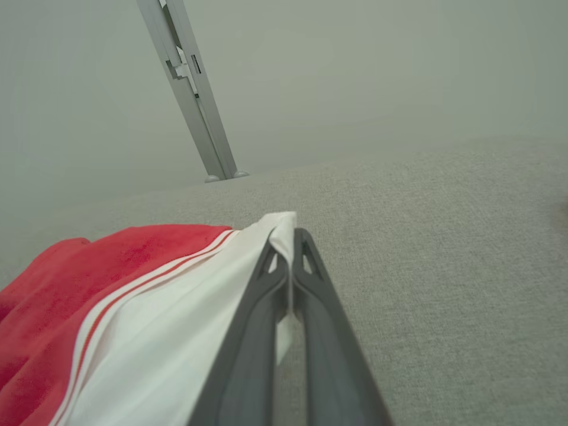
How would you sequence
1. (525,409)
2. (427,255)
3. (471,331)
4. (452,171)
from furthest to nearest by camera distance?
(452,171) → (427,255) → (471,331) → (525,409)

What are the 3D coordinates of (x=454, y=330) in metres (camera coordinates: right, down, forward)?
(0.102, 0.070, 0.175)

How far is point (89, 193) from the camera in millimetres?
732

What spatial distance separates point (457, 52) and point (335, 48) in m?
0.228

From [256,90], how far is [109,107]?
31.6 cm

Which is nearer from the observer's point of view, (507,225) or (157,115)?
(507,225)

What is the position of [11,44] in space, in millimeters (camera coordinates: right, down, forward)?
(-527, -327, 525)

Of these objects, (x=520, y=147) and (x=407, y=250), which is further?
(x=520, y=147)

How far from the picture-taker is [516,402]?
14.2 centimetres

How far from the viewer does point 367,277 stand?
21.6cm

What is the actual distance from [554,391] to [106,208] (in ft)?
1.616

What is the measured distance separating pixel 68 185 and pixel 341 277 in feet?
2.547

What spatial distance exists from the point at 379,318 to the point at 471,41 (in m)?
0.583

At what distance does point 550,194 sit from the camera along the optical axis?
25.4 centimetres

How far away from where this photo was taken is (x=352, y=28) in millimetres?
522

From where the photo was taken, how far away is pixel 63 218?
16.83 inches

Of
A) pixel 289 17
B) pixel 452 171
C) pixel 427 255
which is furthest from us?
pixel 289 17

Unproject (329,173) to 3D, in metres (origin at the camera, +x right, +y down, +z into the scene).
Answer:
(0.057, -0.050, 0.364)

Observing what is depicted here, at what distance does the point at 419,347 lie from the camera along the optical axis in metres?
0.171

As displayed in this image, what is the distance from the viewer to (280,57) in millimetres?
554

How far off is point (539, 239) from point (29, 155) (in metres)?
0.930

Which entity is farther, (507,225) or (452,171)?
(452,171)

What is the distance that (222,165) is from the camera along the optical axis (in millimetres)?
695
